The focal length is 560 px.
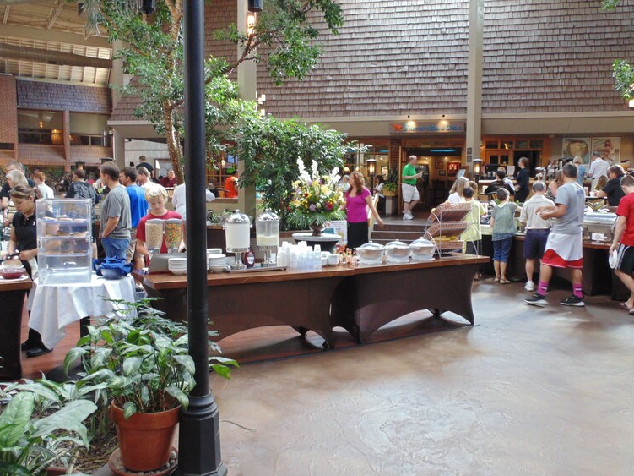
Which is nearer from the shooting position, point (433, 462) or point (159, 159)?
point (433, 462)

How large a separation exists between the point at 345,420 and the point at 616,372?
2.22m

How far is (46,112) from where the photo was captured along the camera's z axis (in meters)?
21.5

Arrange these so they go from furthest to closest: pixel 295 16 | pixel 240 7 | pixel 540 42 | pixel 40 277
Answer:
pixel 540 42 → pixel 240 7 → pixel 295 16 → pixel 40 277

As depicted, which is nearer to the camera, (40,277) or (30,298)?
(40,277)

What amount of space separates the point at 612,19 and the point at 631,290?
35.5 feet

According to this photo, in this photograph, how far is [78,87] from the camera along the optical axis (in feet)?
71.6

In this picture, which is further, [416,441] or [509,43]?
[509,43]

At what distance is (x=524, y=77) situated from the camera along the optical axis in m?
14.2

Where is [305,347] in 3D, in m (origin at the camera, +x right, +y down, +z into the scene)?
(-0.10, 0.93, 4.73)

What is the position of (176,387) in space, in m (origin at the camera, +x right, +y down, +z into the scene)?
(-0.63, 0.67, 2.53)

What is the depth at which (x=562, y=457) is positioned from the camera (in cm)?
282

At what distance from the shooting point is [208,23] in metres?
16.5

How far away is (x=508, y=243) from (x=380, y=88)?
26.5ft

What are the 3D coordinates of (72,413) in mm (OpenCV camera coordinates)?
(-904, 649, 2096)

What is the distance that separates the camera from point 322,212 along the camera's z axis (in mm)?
7387

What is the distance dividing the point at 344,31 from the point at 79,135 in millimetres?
12218

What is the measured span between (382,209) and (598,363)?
11945 millimetres

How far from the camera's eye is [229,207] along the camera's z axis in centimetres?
1244

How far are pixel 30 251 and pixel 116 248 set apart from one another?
1069mm

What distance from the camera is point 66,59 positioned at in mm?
18729

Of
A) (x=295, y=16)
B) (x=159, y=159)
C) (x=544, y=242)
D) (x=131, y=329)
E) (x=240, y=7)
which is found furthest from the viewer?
(x=159, y=159)

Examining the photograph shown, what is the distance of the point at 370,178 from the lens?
16279 mm
